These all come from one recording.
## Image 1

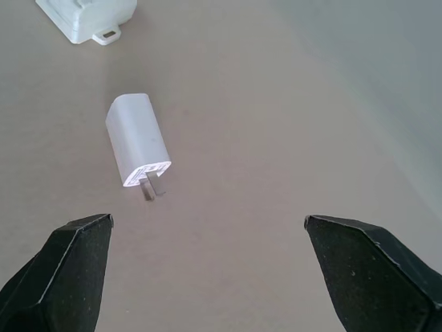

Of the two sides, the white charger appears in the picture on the left.
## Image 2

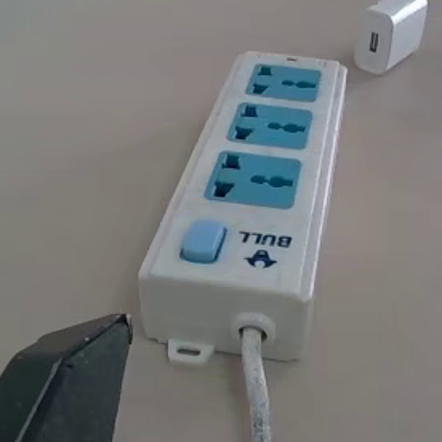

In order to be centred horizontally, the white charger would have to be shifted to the left.
